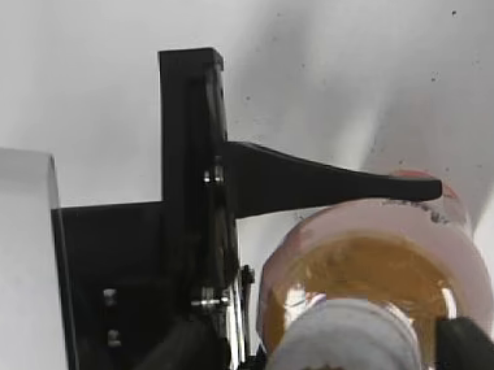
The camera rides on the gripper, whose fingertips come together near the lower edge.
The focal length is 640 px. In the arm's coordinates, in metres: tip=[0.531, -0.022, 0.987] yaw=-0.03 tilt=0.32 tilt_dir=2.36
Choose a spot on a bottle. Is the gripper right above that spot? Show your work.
Bottle: pixel (359, 283)
Where the gripper would land: (323, 368)
Offset right in the picture ~ 0.003 m
Offset up in the picture ~ 0.010 m
Picture right, in the arm's axes = (cos(yaw), sin(yaw)) = (cos(-0.03), sin(-0.03)) = (1.000, -0.030)
Picture up, in the arm's axes = (-sin(yaw), cos(yaw)) = (0.030, 1.000)
Move = offset right * picture right + offset up * picture up = 0.003 * (1.000, -0.030) + 0.010 * (0.030, 1.000) = (0.003, 0.010) m
New position = tip + move = (0.531, -0.022) + (0.003, 0.010) = (0.534, -0.012) m
Distance to move = sqrt(0.003**2 + 0.010**2) = 0.010 m
Lined up (within 0.02 m)? 0.010 < 0.02, so yes
